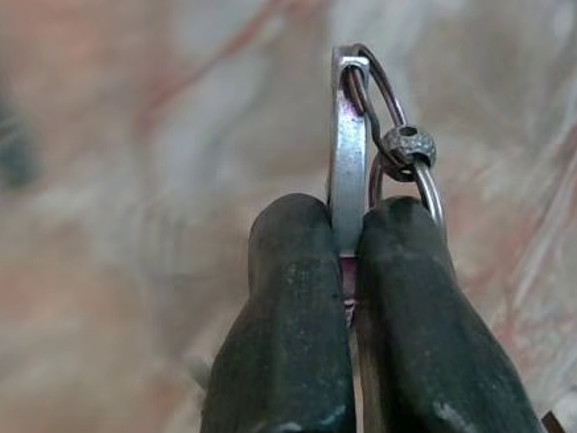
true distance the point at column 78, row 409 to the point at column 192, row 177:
103 mm.
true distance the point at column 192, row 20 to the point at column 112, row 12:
26 mm.
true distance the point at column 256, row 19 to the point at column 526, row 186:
253 mm.
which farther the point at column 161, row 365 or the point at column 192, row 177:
The point at column 161, row 365.
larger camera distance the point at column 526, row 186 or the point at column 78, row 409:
The point at column 526, row 186.
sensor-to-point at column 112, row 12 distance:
156 mm.
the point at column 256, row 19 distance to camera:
184 mm.
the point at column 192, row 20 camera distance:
171 mm.
